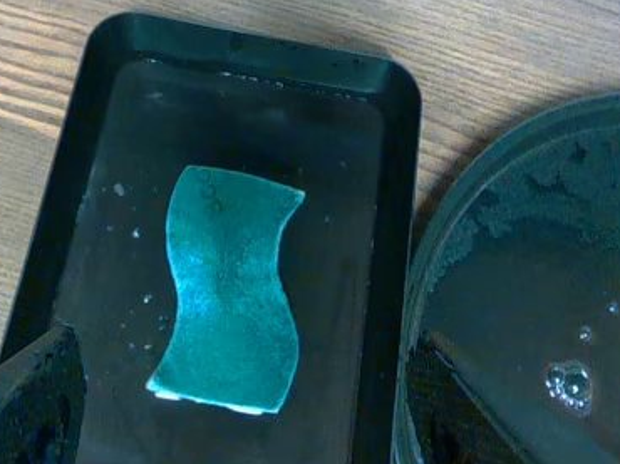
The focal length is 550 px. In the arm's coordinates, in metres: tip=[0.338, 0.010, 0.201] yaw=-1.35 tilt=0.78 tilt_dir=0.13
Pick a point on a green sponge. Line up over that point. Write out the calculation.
Green sponge: pixel (230, 362)
Going straight down, the gripper lands at: (212, 348)
Error right in the image ≈ 0.008 m
Error up in the image ≈ -0.007 m
Image right, in the arm's axes = (cos(yaw), sin(yaw)) = (cos(-1.35), sin(-1.35)) = (0.219, -0.976)
Image up, in the arm's axes = (-sin(yaw), cos(yaw)) = (0.976, 0.219)
Move = error right × image right + error up × image up = 0.008 × (0.219, -0.976) + (-0.007) × (0.976, 0.219) = (-0.005, -0.009) m
New position = tip + move = (0.338, 0.010) + (-0.005, -0.009) = (0.333, 0.001) m
Distance to move = √((-0.005)² + (-0.009)²) = 0.010 m
Lined up to begin with (within 0.02 m)? 0.010 < 0.02, so yes
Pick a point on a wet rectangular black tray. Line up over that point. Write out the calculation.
Wet rectangular black tray: pixel (294, 113)
Going straight down, the gripper lands at: (212, 348)
Error right in the image ≈ 0.046 m
Error up in the image ≈ 0.136 m
Image right, in the arm's axes = (cos(yaw), sin(yaw)) = (cos(-1.35), sin(-1.35)) = (0.219, -0.976)
Image up, in the arm's axes = (-sin(yaw), cos(yaw)) = (0.976, 0.219)
Move = error right × image right + error up × image up = 0.046 × (0.219, -0.976) + 0.136 × (0.976, 0.219) = (0.143, -0.015) m
New position = tip + move = (0.338, 0.010) + (0.143, -0.015) = (0.481, -0.005) m
Distance to move = √(0.143² + (-0.015)²) = 0.144 m
Lined up to begin with (within 0.02 m)? 0.144 ≥ 0.02, so no
